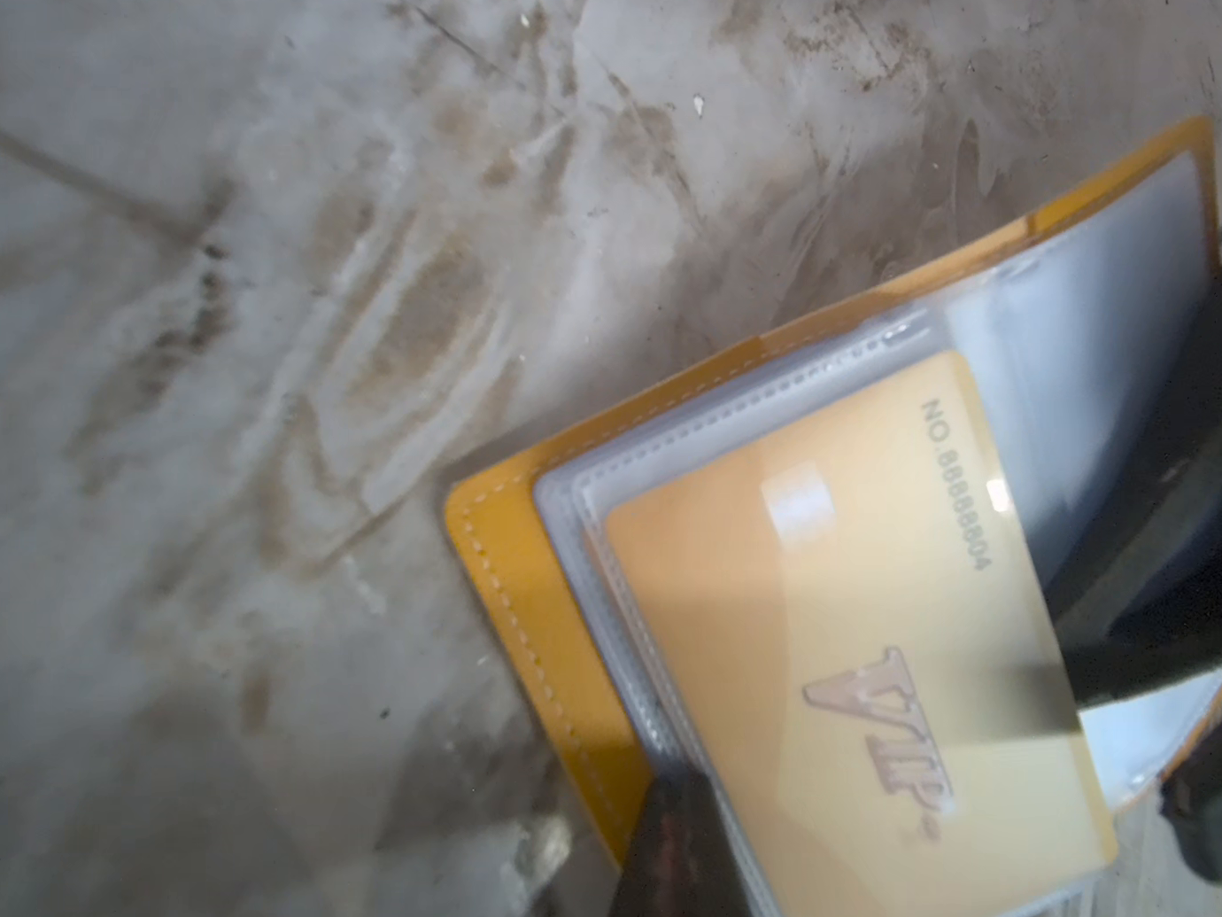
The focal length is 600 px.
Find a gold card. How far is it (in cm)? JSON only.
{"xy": [826, 565], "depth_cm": 8.5}
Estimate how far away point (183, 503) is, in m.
0.075
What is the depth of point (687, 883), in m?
0.072
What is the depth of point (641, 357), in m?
0.110
